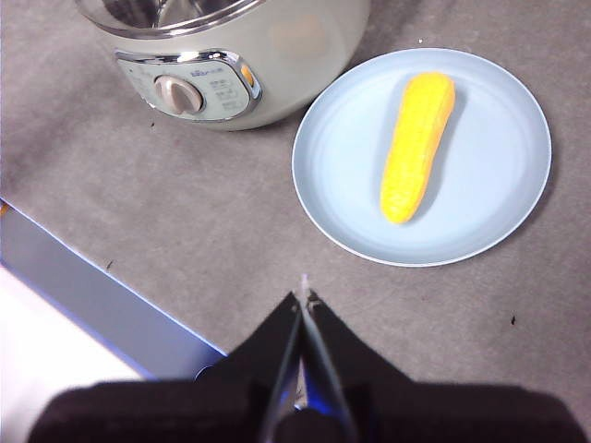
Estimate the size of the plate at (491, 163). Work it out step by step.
Actual size ≈ 19.8 cm
Edge pixels: (293, 157), (550, 157)
Apparent size = 550 - 293 = 257 px
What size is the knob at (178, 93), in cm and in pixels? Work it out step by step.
Actual size ≈ 3.7 cm
Edge pixels: (167, 74), (190, 113)
Apparent size = √((190 - 167)² + (113 - 74)²) = 45 px
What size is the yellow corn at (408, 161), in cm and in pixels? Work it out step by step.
Actual size ≈ 13.0 cm
Edge pixels: (390, 221), (437, 72)
Apparent size = √((437 - 390)² + (221 - 72)²) = 156 px
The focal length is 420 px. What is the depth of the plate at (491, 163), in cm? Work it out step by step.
Depth = focal length · actual size / apparent size = 420 · 19.8 / 257 = 32.4 cm
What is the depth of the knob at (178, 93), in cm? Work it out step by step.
Depth = focal length · actual size / apparent size = 420 · 3.7 / 45 = 34.5 cm
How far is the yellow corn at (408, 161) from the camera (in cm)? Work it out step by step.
Depth = focal length · actual size / apparent size = 420 · 13.0 / 156 = 35.0 cm
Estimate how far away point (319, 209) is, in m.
0.34
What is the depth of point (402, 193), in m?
0.31
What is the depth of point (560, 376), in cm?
27.1
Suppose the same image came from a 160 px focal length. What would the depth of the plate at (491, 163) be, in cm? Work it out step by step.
Depth = focal length · actual size / apparent size = 160 · 19.8 / 257 = 12.3 cm
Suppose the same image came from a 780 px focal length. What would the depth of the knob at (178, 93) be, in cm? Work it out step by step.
Depth = focal length · actual size / apparent size = 780 · 3.7 / 45 = 64.1 cm
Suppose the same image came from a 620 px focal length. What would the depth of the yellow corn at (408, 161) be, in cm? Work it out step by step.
Depth = focal length · actual size / apparent size = 620 · 13.0 / 156 = 51.7 cm
